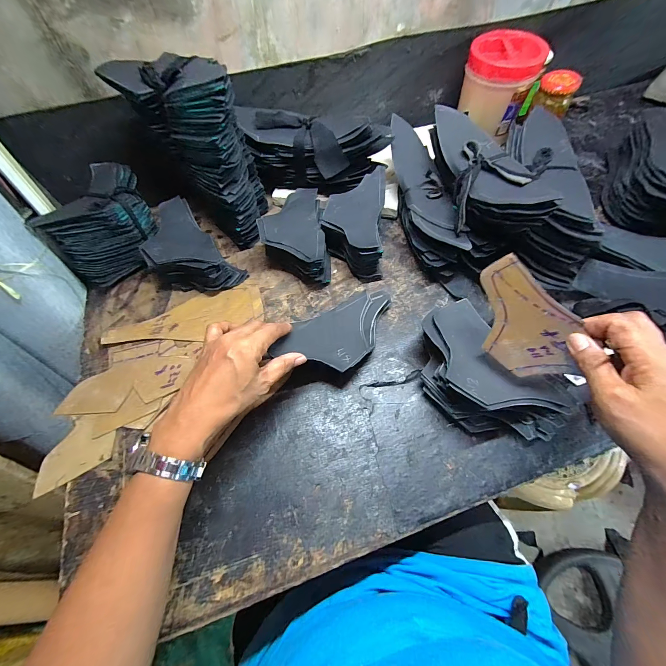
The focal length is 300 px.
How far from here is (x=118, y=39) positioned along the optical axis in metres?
0.422

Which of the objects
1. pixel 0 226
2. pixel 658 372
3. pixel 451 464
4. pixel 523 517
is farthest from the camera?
pixel 523 517

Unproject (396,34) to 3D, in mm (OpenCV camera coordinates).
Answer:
(108, -507, 509)

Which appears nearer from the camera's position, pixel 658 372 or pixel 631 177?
pixel 658 372

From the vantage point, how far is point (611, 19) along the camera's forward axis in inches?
23.11

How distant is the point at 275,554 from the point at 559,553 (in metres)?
1.018

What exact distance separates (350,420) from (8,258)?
0.462 m

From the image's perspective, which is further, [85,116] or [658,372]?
[85,116]

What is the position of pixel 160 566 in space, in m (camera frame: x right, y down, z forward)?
(-0.130, 0.175, 0.225)

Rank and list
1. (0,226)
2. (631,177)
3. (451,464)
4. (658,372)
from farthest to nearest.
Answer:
(631,177), (0,226), (451,464), (658,372)

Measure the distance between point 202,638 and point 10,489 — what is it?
0.504m

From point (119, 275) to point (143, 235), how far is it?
0.237 ft

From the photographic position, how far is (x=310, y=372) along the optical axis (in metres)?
0.384

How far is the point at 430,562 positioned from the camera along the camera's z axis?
1.084 ft

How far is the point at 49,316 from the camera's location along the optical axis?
42.5cm

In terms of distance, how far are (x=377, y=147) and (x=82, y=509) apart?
60.2 cm

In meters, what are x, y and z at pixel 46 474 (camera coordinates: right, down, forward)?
(-0.314, 0.155, 0.328)

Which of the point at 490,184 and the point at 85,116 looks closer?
the point at 490,184

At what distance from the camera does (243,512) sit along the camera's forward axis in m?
0.309

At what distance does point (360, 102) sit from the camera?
0.572 m

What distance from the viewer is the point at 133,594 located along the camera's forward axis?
0.205 meters

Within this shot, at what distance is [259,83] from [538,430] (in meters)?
0.651

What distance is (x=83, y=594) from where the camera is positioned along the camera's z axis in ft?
0.650
